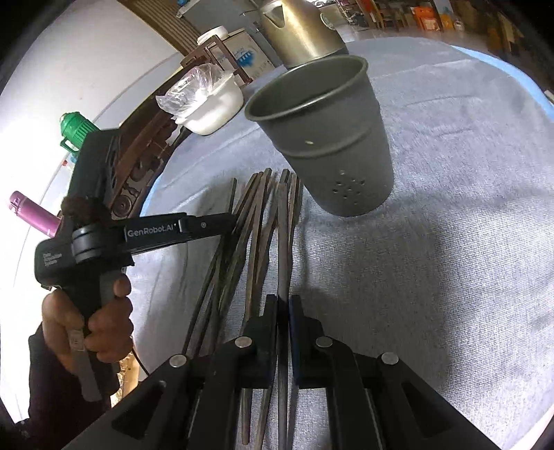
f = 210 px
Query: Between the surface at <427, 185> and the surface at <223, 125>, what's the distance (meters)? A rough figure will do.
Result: 0.44 meters
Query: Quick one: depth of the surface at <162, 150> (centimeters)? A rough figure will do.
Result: 53 centimeters
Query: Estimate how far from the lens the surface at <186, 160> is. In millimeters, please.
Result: 434 millimeters
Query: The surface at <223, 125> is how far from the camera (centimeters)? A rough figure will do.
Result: 42 centimeters
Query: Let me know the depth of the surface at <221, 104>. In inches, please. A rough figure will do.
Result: 15 inches
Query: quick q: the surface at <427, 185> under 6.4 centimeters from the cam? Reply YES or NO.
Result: NO
